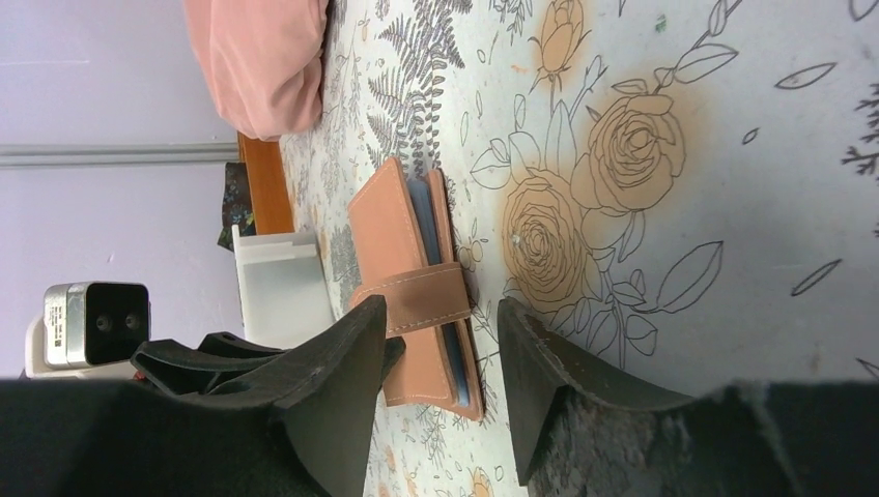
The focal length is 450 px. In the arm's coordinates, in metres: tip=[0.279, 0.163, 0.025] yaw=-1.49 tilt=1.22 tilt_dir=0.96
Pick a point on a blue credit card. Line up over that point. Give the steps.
Blue credit card: pixel (419, 191)
Spot straight below the gripper: (499, 298)
Offset right in the image ≈ -0.049 m
Offset up in the image ≈ 0.034 m
Image right, in the arm's axes = (cos(yaw), sin(yaw)) = (cos(-1.49), sin(-1.49)) = (0.081, -0.997)
Image up, in the arm's axes = (-sin(yaw), cos(yaw)) = (0.997, 0.081)
Move = offset right × image right + offset up × image up = -0.049 × (0.081, -0.997) + 0.034 × (0.997, 0.081) = (0.030, 0.052) m
Goal = tip + move = (0.279, 0.163) + (0.030, 0.052) = (0.309, 0.215) m
Length of the move = √(0.030² + 0.052²) = 0.060 m
Lined up before moving (within 0.02 m)? 0.060 ≥ 0.02, so no
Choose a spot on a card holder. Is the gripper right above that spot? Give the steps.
Card holder: pixel (422, 289)
Spot straight below the gripper: (499, 298)
Offset right in the image ≈ -0.021 m
Offset up in the image ≈ 0.000 m
Image right, in the arm's axes = (cos(yaw), sin(yaw)) = (cos(-1.49), sin(-1.49)) = (0.081, -0.997)
Image up, in the arm's axes = (-sin(yaw), cos(yaw)) = (0.997, 0.081)
Move = offset right × image right + offset up × image up = -0.021 × (0.081, -0.997) + 0.000 × (0.997, 0.081) = (-0.002, 0.021) m
Goal = tip + move = (0.279, 0.163) + (-0.002, 0.021) = (0.277, 0.184) m
Length of the move = √((-0.002)² + 0.021²) = 0.021 m
Lined up (within 0.02 m)? 0.021 ≥ 0.02, so no
